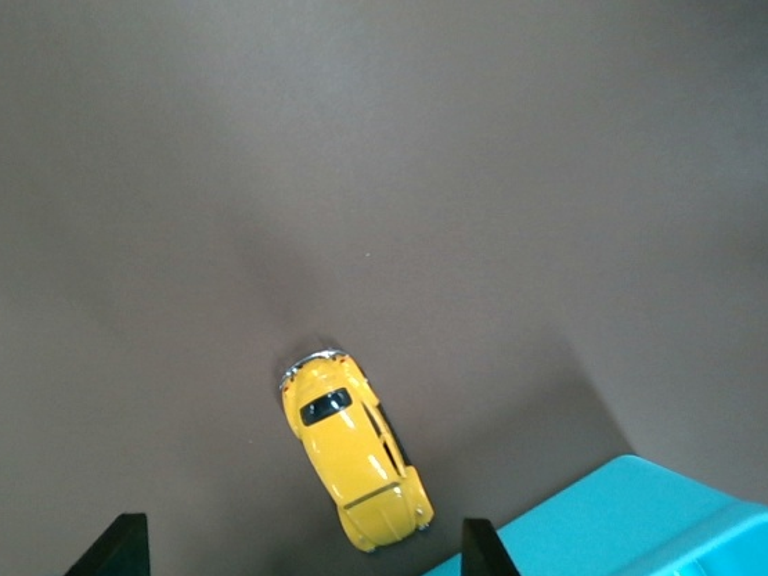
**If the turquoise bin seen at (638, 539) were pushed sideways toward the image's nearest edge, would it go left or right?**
Right

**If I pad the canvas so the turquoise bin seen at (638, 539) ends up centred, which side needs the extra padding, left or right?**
Right

